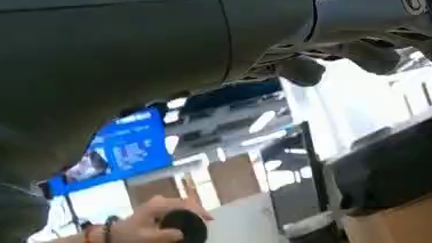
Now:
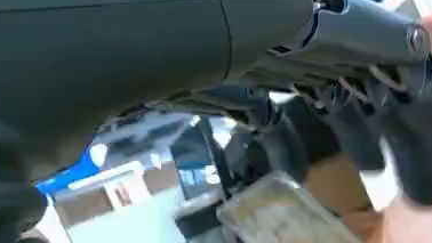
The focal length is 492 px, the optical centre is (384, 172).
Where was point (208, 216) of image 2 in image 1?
[325, 237]
